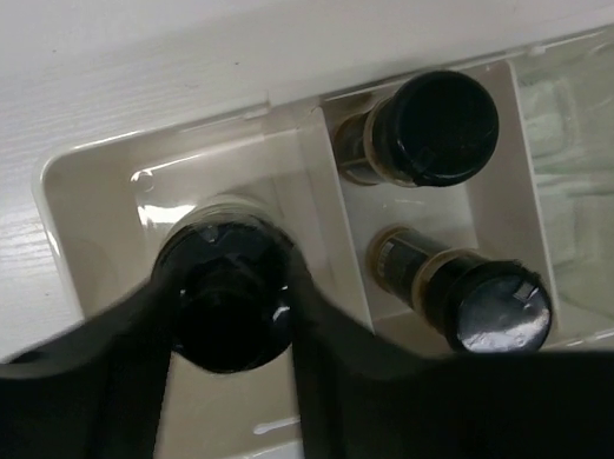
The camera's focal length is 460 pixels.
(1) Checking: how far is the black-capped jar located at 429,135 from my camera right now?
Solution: About 6.2 inches from the camera.
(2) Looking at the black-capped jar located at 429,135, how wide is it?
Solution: It's about 1.5 inches across.
